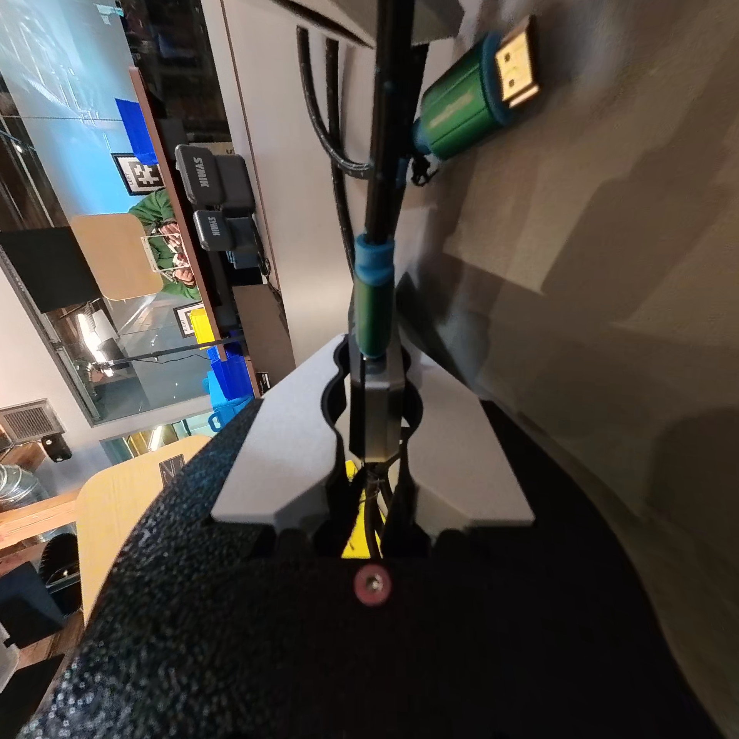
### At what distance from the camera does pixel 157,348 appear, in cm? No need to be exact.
352 centimetres

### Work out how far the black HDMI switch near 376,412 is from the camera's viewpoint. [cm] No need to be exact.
10 centimetres

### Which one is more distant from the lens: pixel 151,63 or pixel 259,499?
Pixel 151,63

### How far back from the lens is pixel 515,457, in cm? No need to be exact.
8 centimetres

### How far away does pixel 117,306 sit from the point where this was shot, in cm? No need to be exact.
322 centimetres

